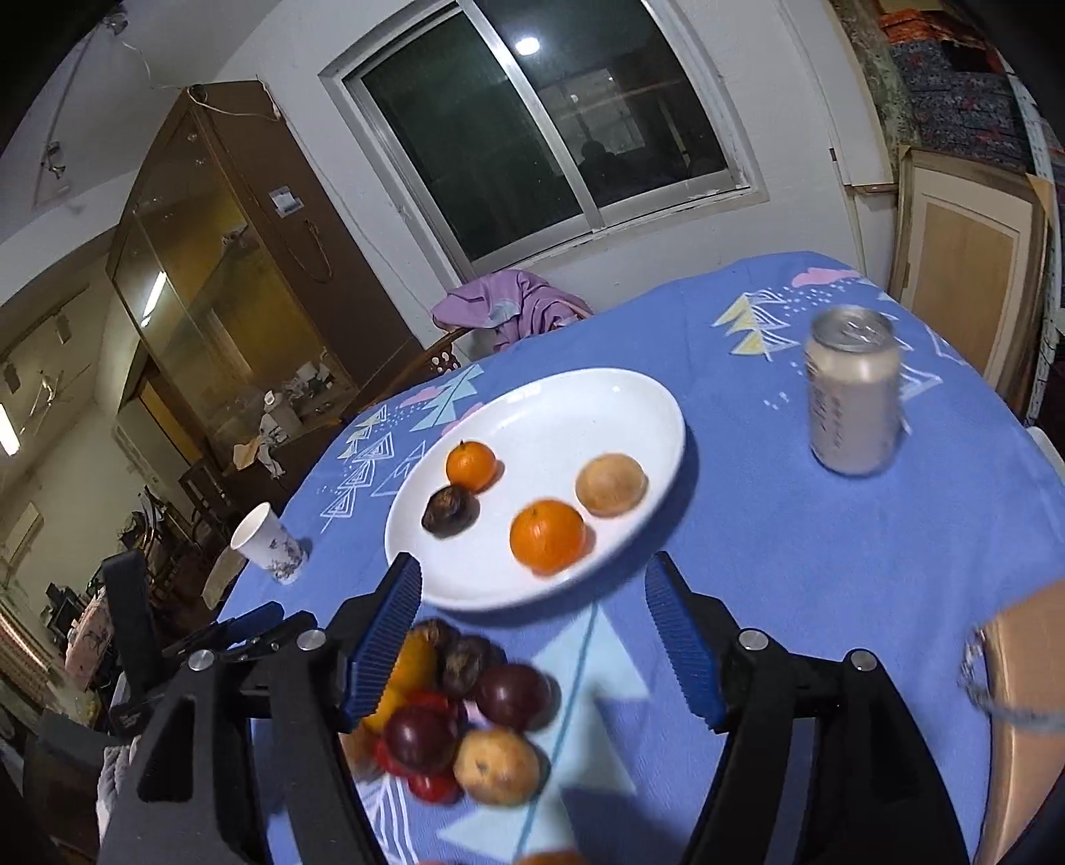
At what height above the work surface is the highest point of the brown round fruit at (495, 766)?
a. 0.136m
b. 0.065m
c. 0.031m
c

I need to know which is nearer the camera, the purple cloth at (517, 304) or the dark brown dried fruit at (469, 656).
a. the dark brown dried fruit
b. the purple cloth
a

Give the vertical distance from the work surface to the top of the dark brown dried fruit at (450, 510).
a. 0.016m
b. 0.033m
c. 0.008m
b

